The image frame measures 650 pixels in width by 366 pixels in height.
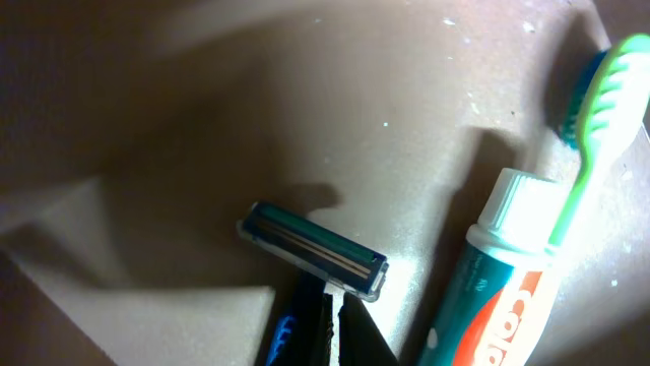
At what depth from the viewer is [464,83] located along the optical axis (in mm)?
94

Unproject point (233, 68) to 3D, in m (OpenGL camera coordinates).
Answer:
(-0.026, 0.032, -0.090)

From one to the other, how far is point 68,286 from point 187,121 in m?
0.066

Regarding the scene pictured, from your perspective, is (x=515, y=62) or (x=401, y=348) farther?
(x=401, y=348)

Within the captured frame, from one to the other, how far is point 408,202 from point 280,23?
0.063 meters

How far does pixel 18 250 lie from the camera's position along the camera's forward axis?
0.100m

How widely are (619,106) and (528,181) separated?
0.105ft

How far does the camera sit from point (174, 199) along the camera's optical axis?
0.321ft

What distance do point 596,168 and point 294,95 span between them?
86mm

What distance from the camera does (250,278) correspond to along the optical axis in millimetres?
105

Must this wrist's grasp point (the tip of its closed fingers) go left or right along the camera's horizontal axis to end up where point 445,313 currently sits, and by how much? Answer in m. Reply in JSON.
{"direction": "right", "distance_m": 0.036}

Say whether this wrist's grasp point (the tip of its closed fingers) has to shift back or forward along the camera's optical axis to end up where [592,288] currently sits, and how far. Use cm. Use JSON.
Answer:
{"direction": "forward", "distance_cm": 1.8}

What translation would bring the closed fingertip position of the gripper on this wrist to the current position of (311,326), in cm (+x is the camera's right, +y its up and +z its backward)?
(-0.2, 0.4, 2.7)

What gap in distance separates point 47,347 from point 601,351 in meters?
0.194

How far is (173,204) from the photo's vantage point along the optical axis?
9.8cm

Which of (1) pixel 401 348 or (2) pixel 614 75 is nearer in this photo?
(2) pixel 614 75

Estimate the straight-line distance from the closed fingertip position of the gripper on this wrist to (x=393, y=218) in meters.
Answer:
0.033

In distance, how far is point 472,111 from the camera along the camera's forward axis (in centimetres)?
9.6

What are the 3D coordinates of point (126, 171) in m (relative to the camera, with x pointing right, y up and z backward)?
(-0.058, 0.004, -0.095)

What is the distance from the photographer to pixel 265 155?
0.316 feet

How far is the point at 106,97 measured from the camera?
0.090 m

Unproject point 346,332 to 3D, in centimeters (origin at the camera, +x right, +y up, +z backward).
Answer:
(0.4, -3.1, -6.8)

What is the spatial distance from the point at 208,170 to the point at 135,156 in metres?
0.021

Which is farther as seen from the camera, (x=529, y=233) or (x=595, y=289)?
(x=595, y=289)

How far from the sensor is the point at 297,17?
0.088 m
